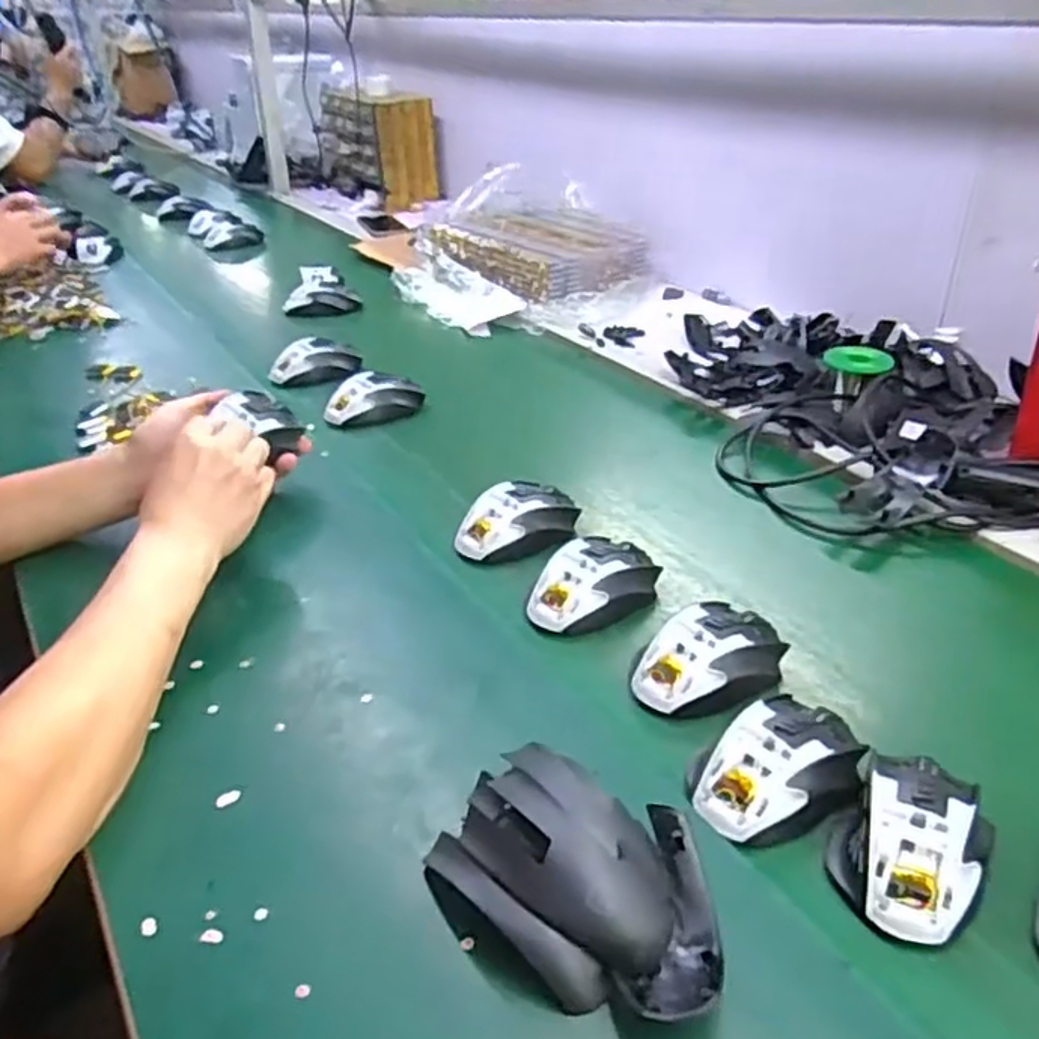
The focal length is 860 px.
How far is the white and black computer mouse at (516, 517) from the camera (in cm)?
74.9
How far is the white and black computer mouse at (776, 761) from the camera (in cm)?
50.8
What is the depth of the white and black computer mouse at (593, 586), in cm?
66.7
